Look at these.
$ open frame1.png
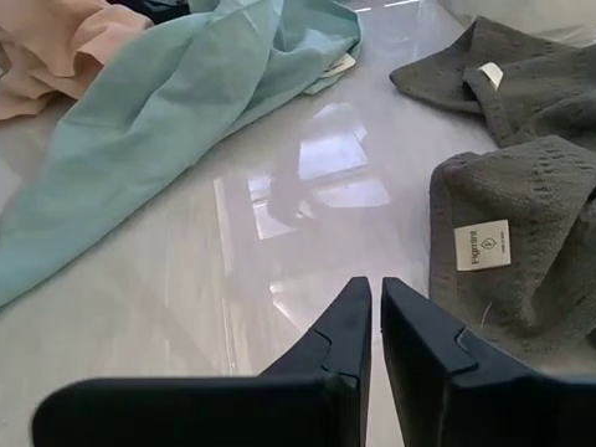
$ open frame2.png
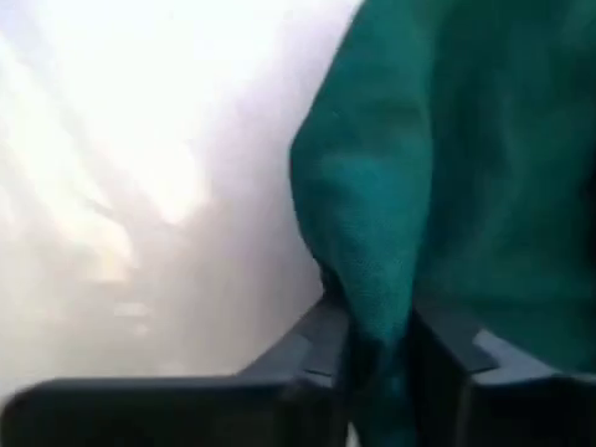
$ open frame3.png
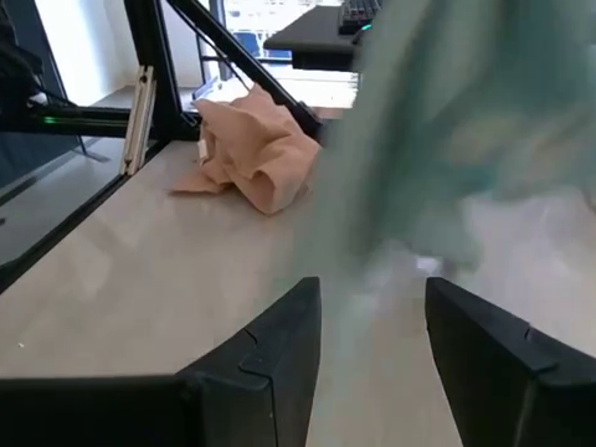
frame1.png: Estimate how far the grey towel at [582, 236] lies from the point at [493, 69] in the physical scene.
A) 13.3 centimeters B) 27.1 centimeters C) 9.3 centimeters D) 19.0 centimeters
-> D)
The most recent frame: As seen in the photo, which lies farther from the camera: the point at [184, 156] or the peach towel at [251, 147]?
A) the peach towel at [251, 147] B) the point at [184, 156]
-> B)
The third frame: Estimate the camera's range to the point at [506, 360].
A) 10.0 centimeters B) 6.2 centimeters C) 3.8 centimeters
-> B)
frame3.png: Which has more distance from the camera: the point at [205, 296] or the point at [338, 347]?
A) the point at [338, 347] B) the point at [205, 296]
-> B)
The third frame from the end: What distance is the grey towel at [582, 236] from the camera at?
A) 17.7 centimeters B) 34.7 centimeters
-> A)
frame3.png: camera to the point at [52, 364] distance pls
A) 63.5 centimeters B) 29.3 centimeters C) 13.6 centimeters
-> B)
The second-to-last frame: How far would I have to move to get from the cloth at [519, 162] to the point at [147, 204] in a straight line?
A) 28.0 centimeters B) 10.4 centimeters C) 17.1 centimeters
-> B)
